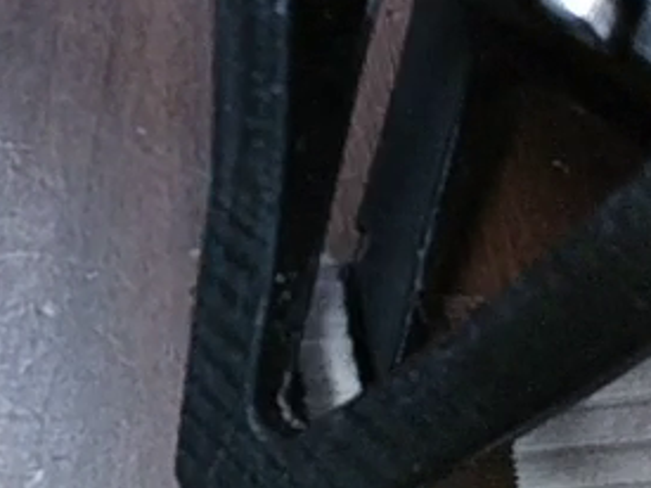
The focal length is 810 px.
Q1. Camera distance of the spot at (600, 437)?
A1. 11.0 cm

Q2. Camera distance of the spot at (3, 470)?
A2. 11.0 cm

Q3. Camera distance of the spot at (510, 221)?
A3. 12.3 cm

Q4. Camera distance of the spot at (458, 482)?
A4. 10.6 cm

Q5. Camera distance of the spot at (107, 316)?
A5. 11.8 cm

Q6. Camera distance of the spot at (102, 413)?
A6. 11.3 cm

